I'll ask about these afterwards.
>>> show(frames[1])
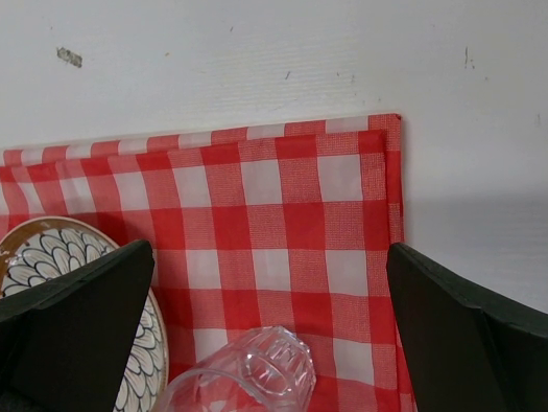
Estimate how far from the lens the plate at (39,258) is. 374 mm
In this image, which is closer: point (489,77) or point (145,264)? Point (145,264)
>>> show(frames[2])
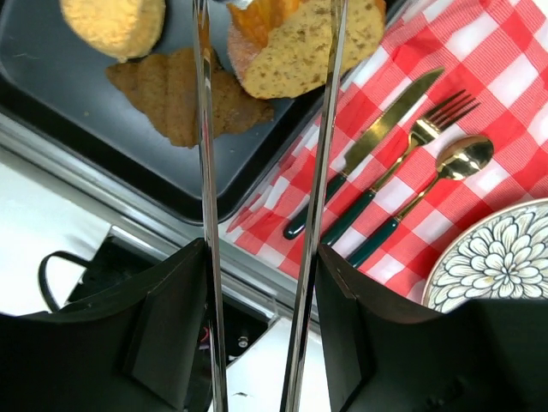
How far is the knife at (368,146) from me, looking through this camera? 291 mm
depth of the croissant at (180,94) 226 mm
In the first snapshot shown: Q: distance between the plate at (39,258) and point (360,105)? 311 mm
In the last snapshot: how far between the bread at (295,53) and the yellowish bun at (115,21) 118 mm
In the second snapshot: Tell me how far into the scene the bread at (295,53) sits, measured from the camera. 223 mm
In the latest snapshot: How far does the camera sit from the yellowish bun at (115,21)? 215 mm
